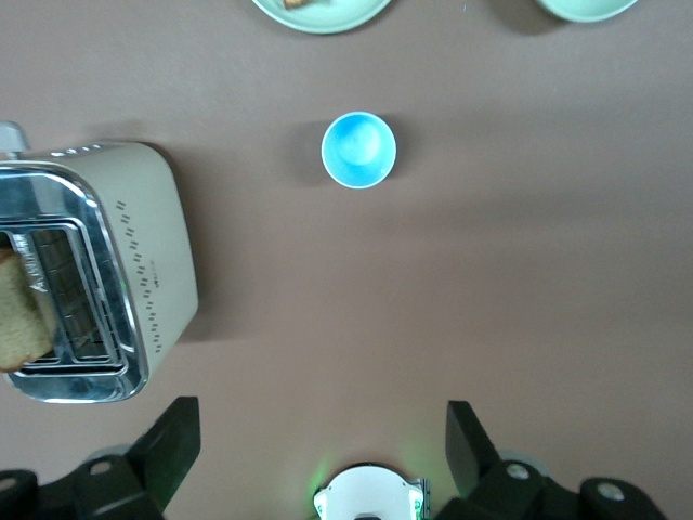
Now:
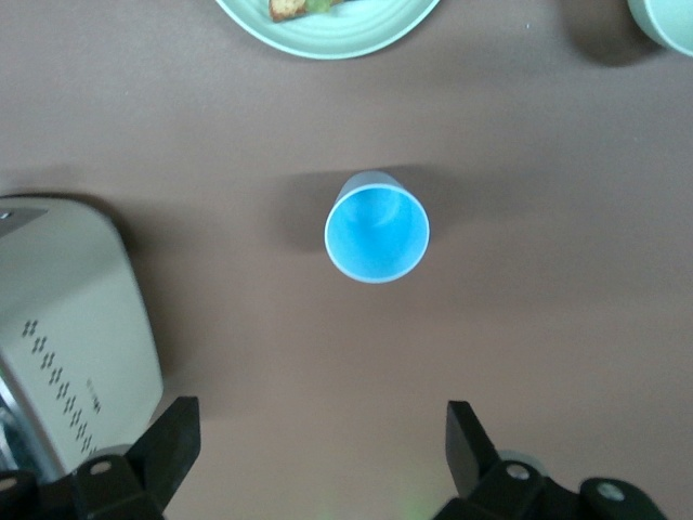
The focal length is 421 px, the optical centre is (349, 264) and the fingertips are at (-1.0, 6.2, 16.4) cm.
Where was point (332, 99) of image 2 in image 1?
[327, 64]
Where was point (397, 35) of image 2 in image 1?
[370, 13]
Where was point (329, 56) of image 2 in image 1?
[324, 30]
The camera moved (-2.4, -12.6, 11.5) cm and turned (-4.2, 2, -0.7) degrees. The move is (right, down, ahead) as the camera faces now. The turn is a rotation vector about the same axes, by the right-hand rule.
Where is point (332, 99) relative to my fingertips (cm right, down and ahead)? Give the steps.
Same point in image 1: (327, 64)
Lens distortion: small
Corrected for the turn = (327, 64) rotated by (4.2, -2, 0.7) degrees = (314, 24)
Parallax in y = 24 − 99 = -75 px
Pixels from centre = 24 − 264 = -240 px
Depth = (focal length × move down − pixels from centre × move ahead) / parallax = (421 × (-12.6) − (-240) × 11.5) / (-75) = (-5304.6 − (-2760)) / (-75) = -2544.6 / (-75) = 33.9 cm
Right of the camera = (x − centre x) × depth / focal length = (332 − 349) × 33.9 / 421 = -1.4 cm
Down from the camera = (y − centre y) × depth / focal length = (99 − 264) × 33.9 / 421 = -13.3 cm
Offset = (right, down, depth) − fingertips = (-1.4, -13.3, 33.9) − (-1.0, 6.2, 16.4) = (-0.4, -19.5, 17.5) cm
Between the fingers? no
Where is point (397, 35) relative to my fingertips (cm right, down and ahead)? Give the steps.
Same point in image 1: (370, 13)
Lens distortion: small
Corrected for the turn = (370, 13) rotated by (4.2, -2, 0.7) degrees = (359, -30)
Parallax in y = -30 − 35 = -65 px
Pixels from centre = -30 − 264 = -294 px
Depth = (focal length × move down − pixels from centre × move ahead) / parallax = (421 × (-12.6) − (-294) × 11.5) / (-65) = (-5304.6 − (-3381)) / (-65) = -1923.6 / (-65) = 29.6 cm
Right of the camera ≈ 3.4 cm
Down from the camera ≈ -16.3 cm
Offset = (right, down, depth) − fingertips = (3.4, -16.3, 29.6) − (-1.0, 6.2, 16.4) = (4.4, -22.5, 13.2) cm
Between the fingers? no
